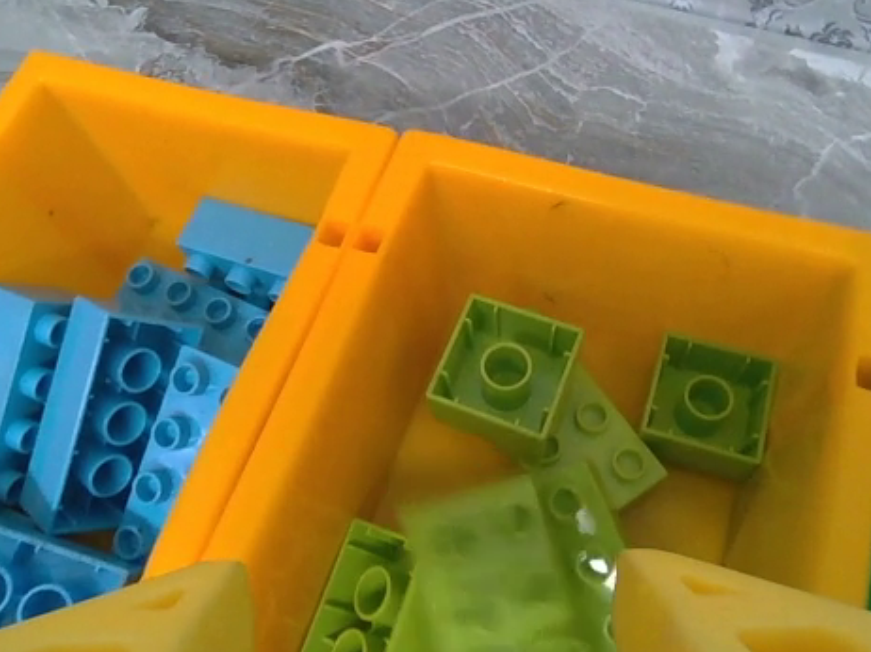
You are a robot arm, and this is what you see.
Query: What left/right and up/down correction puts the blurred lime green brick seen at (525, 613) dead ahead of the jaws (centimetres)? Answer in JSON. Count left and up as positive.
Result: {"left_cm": -2.4, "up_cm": -7.2}
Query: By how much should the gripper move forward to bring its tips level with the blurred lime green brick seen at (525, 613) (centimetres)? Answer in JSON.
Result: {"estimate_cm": 6.2}
